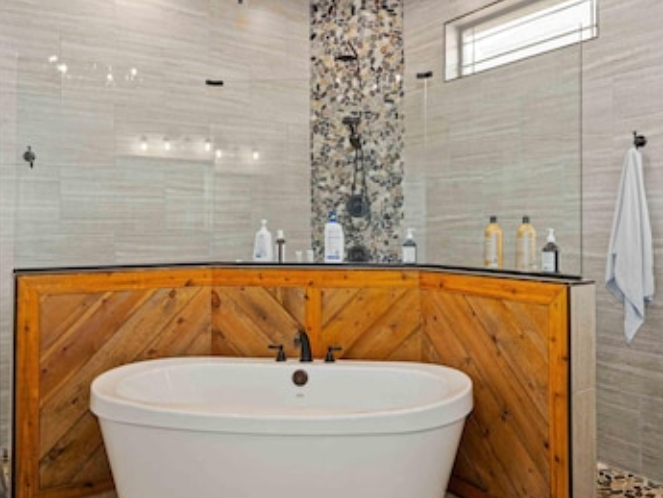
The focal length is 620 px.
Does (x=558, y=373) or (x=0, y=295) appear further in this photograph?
(x=0, y=295)

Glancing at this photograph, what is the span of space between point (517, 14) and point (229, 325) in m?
2.60

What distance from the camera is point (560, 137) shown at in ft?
9.48

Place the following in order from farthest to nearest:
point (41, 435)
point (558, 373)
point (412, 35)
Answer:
point (412, 35) → point (41, 435) → point (558, 373)

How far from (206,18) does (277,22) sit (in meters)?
0.53

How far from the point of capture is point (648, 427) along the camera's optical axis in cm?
307

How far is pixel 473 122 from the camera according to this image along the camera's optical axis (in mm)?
3274

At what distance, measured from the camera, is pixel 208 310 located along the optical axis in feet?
11.4

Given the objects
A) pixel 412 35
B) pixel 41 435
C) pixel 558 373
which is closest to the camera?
pixel 558 373

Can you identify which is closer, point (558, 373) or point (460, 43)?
point (558, 373)

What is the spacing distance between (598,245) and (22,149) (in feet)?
10.3

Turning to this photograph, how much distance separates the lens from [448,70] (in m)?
4.24

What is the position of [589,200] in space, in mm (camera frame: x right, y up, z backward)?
(1433, 267, -3343)

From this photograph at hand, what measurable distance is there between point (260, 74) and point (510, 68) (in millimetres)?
2022

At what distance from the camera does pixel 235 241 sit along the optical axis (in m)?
3.64

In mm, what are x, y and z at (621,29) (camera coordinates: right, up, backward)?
(1530, 1153, -3162)

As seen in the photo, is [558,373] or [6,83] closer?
[558,373]

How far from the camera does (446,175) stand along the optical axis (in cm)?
340

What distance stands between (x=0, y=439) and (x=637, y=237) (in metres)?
3.72

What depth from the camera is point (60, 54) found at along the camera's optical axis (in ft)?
12.2

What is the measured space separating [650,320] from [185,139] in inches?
108

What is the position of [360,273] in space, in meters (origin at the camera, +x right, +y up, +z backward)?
(0.16, -0.13, -3.25)

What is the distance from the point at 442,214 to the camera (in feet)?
11.1
